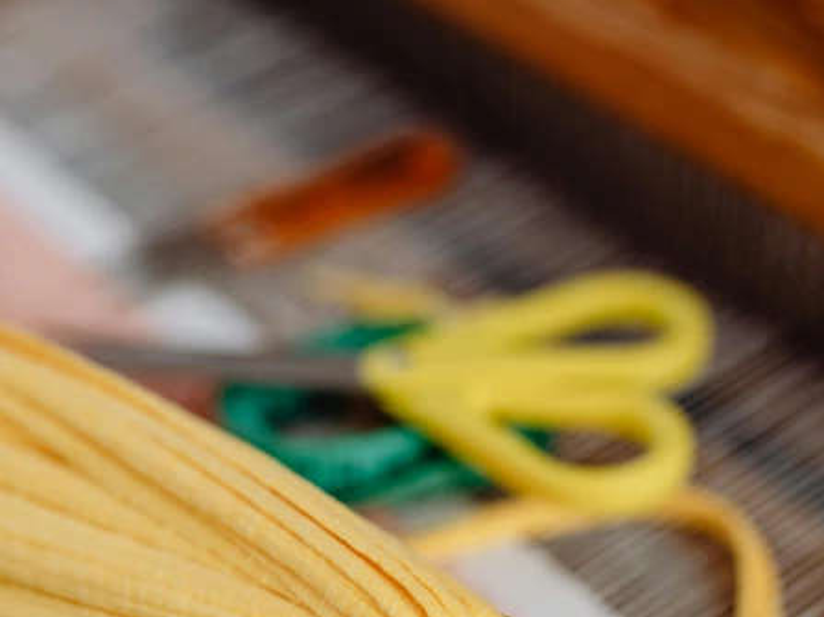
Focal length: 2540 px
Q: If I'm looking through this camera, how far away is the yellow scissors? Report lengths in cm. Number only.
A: 59.9
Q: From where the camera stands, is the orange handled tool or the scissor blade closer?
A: scissor blade
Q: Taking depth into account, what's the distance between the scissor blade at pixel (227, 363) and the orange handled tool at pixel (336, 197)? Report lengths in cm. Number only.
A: 11.7
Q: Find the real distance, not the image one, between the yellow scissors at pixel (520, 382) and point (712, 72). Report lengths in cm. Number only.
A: 8.7
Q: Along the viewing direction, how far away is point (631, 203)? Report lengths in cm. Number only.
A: 69.1
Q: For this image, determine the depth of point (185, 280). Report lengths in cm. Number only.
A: 67.5
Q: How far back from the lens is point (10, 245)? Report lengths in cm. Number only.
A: 68.9
